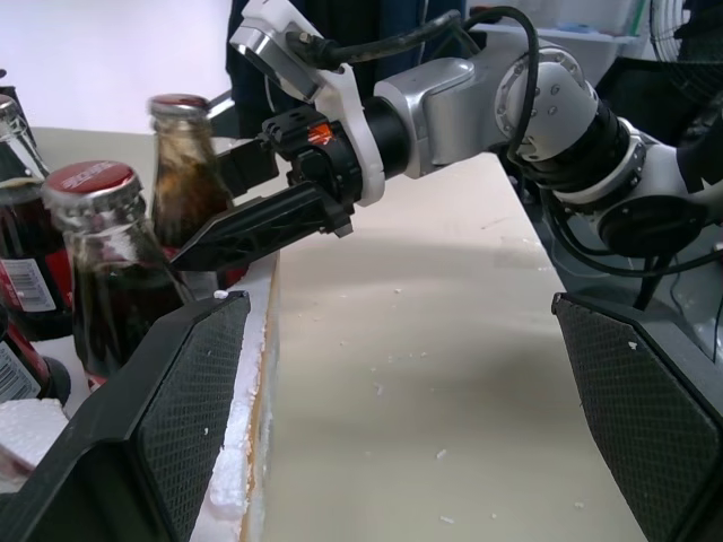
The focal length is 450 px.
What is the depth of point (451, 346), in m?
0.336
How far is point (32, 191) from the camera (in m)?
0.219
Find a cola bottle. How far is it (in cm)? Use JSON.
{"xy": [36, 294], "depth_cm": 23.1}
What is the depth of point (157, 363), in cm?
6.6
